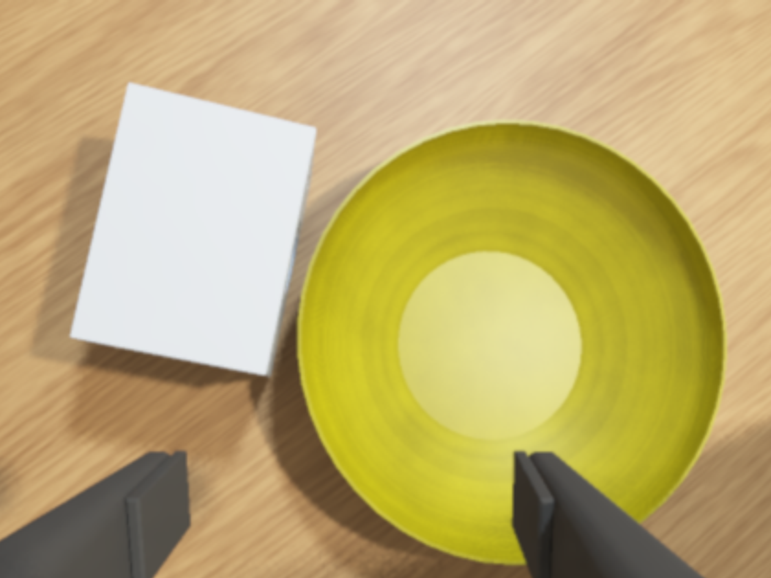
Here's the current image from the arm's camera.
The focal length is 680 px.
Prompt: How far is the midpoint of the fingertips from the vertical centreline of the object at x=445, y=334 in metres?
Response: roughly 0.088 meters

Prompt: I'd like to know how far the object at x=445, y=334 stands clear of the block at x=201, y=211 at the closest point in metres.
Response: roughly 0.006 meters

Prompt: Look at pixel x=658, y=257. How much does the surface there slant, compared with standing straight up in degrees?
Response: roughly 42°

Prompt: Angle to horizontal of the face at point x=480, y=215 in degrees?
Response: roughly 31°

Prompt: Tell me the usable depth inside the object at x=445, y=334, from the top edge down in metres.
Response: roughly 0.041 meters

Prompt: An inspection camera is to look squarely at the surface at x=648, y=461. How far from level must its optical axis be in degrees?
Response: roughly 40°

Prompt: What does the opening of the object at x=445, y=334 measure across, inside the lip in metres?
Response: roughly 0.173 meters

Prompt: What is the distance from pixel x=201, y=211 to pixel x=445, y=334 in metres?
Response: roughly 0.121 meters

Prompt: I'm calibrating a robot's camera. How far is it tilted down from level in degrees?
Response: roughly 79°

